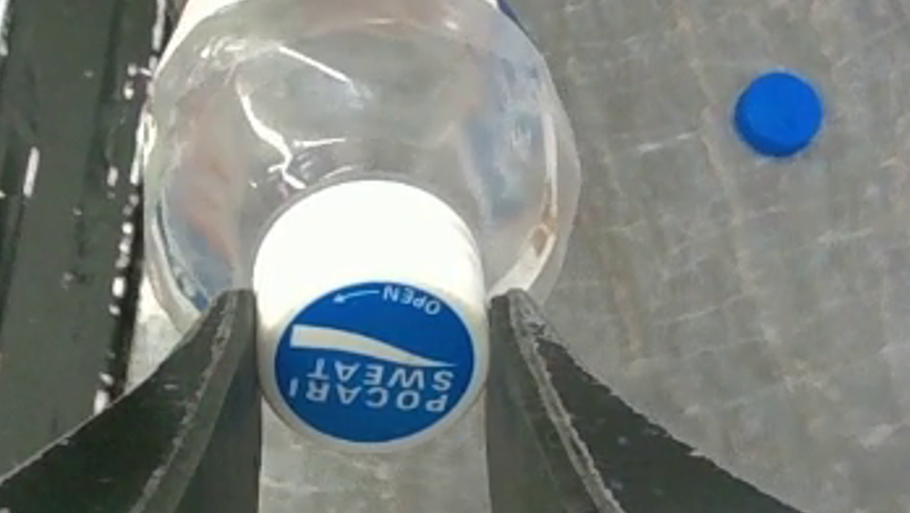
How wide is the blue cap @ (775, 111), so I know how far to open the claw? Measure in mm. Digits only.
30

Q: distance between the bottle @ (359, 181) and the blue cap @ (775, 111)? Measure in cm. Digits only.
30.2

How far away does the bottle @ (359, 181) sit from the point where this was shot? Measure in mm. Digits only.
146

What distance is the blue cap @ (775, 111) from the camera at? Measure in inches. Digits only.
16.1

